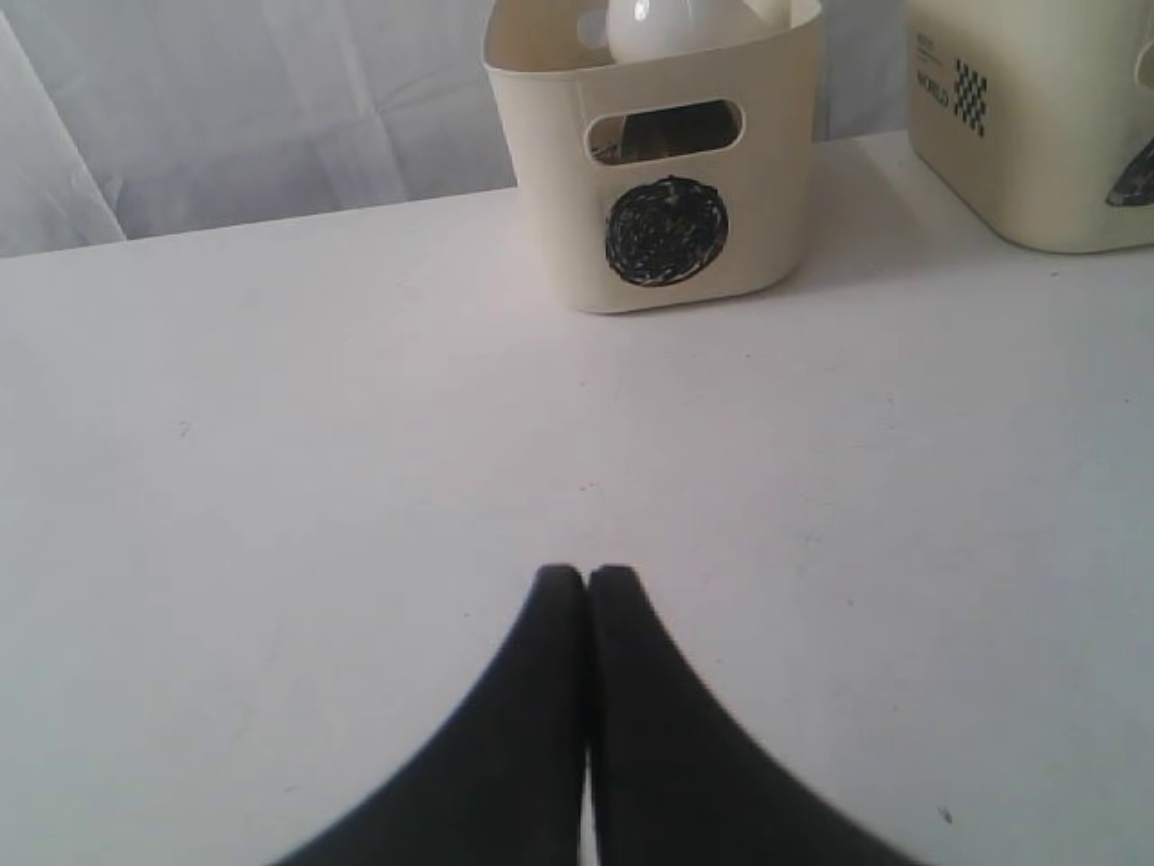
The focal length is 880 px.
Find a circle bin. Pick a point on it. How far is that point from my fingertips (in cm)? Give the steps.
Where the fingertips would meet: at (587, 629), depth ≈ 12.0 cm
Circle bin: at (662, 170), depth ≈ 45.1 cm
Forward = object depth − fingertip depth = 45.1 − 12.0 = 33.1 cm
Right of the fingertips ≈ 4.3 cm
Down from the fingertips ≈ -14.5 cm
Straight-line distance = √(forward² + right² + down²) = √(33.1² + 4.3² + (-14.5)²) = 36.4 cm
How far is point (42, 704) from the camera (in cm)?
33.6
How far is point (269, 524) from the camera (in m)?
0.407
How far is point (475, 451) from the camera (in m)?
0.430
